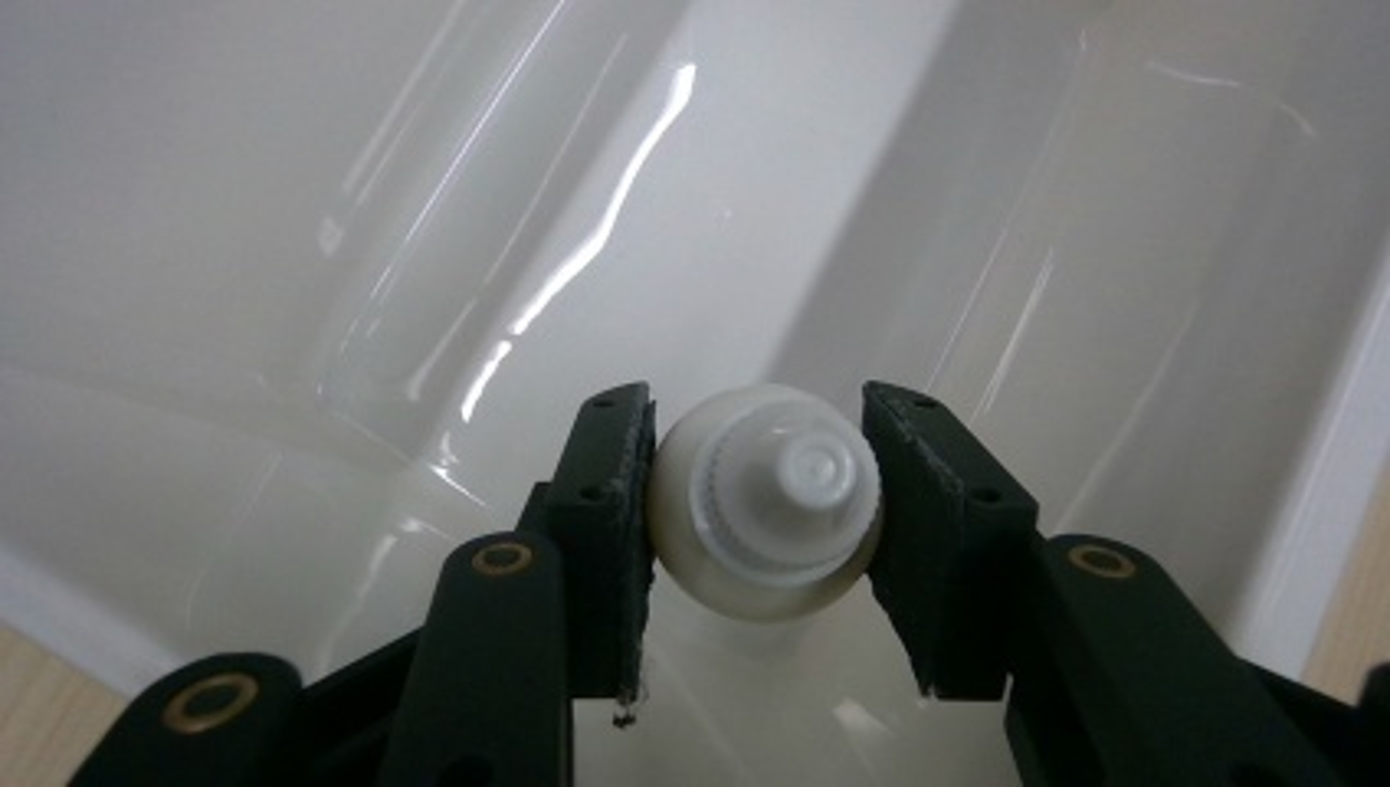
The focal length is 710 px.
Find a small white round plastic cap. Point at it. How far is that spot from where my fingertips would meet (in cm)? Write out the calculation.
Where the fingertips would meet: pixel (756, 441), depth ~ 11.4 cm
Small white round plastic cap: pixel (772, 500), depth ~ 8.1 cm
Ahead = object depth - fingertip depth = 8.1 - 11.4 = -3.3 cm
Right of the fingertips ~ -0.1 cm
Down from the fingertips ~ 0.5 cm
Straight-line distance = sqrt(ahead**2 + right**2 + down**2) = sqrt((-3.3)**2 + (-0.1)**2 + 0.5**2) = 3.3 cm
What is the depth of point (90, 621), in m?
0.19
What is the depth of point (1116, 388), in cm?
20.0
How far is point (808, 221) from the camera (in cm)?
20.7
